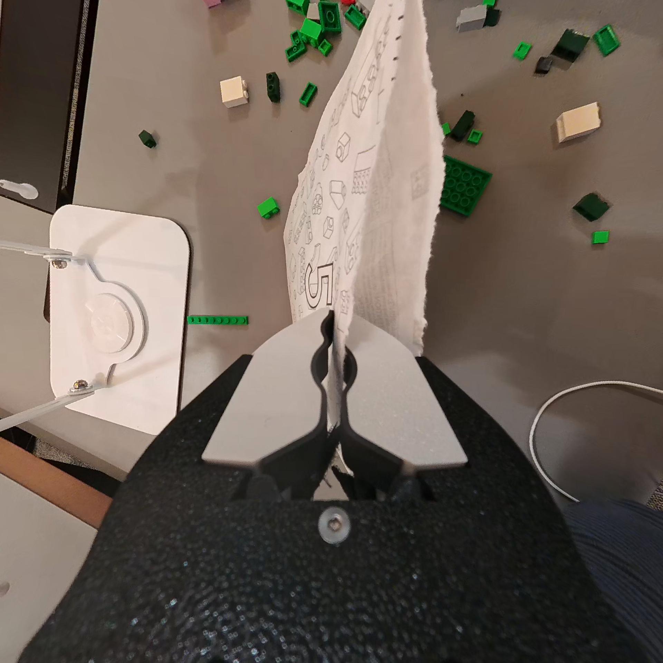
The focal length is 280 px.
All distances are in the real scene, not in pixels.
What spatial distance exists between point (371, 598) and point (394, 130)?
125 millimetres

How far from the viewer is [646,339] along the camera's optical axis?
0.661 feet

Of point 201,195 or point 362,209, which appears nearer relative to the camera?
point 362,209

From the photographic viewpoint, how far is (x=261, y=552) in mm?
46

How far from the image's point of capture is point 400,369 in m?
0.091

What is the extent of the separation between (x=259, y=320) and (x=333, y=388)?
0.519 feet

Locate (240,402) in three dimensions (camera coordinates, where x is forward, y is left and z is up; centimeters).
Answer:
(7.8, 2.5, -2.0)

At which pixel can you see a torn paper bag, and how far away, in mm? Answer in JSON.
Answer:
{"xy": [373, 201], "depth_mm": 107}

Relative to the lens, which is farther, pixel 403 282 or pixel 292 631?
pixel 403 282

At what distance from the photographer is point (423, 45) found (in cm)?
8.5

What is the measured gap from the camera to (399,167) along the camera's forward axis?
9.8 cm

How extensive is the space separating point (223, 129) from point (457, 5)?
0.655 ft

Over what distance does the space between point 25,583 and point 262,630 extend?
504 mm

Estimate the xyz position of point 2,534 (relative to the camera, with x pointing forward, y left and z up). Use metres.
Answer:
(0.314, 0.371, -0.228)

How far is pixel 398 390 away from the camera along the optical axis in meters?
0.082

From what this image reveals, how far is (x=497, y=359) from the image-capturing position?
225 millimetres

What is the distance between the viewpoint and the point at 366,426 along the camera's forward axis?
0.235 ft

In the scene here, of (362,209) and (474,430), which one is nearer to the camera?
(474,430)
